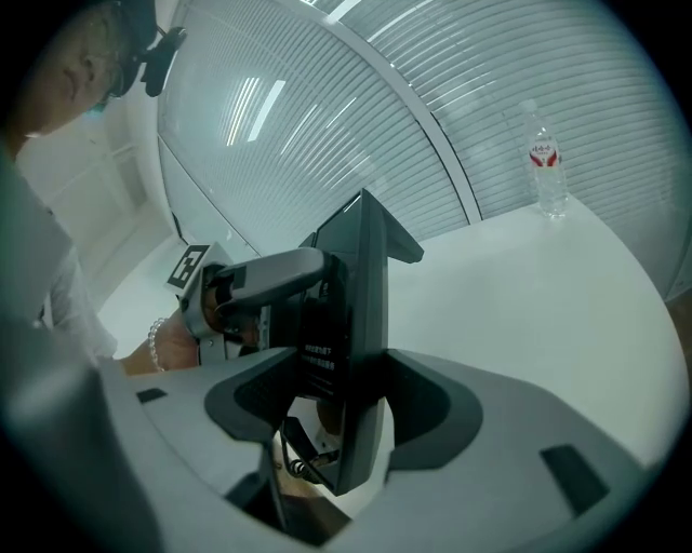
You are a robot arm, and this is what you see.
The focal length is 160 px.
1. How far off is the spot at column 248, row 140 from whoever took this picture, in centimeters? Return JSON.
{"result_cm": 45.1}
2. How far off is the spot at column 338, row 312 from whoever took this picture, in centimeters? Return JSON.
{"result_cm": 10.6}
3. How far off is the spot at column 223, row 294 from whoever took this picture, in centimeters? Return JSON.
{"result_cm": 11.5}
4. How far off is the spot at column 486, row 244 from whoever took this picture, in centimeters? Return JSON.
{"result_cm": 29.2}
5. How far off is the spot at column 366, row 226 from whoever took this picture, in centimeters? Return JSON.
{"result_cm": 11.5}
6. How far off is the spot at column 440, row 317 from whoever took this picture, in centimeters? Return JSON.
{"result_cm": 27.0}
